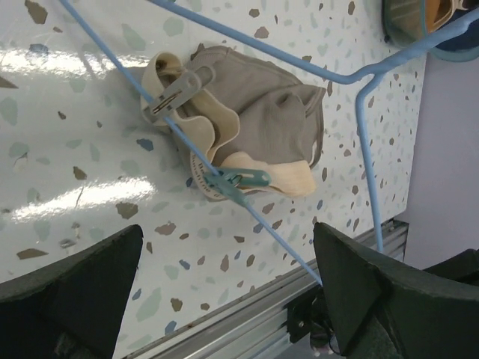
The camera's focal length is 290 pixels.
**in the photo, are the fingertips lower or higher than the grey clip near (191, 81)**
In the photo, the fingertips appear lower than the grey clip near (191, 81).

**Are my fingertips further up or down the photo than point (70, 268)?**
In the photo, the fingertips appear further up.

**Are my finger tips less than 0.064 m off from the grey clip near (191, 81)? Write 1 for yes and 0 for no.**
0

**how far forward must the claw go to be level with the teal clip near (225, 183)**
Something like 0.06 m.

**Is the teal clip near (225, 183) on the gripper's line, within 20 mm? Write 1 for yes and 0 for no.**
0

